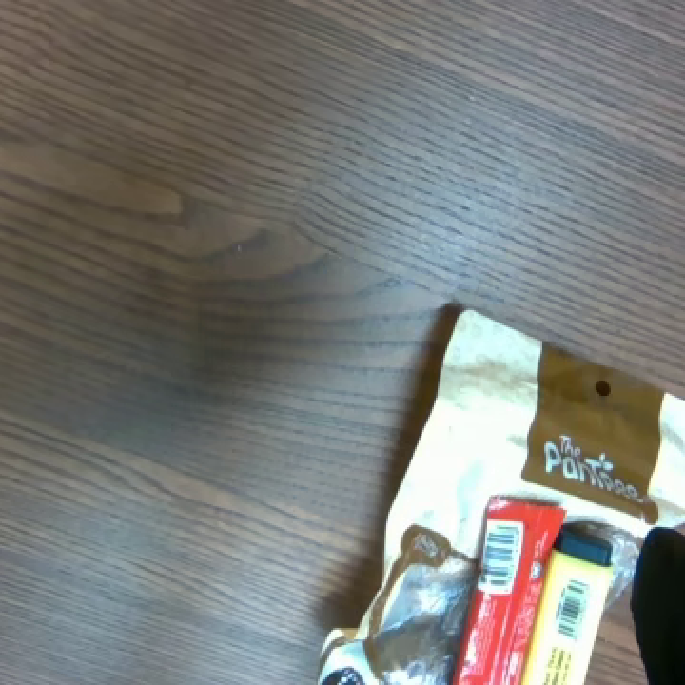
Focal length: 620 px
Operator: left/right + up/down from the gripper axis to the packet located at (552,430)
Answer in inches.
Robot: 4.3 inches to the right and 3.0 inches down
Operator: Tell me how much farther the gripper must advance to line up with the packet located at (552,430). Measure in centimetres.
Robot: approx. 15.0 centimetres
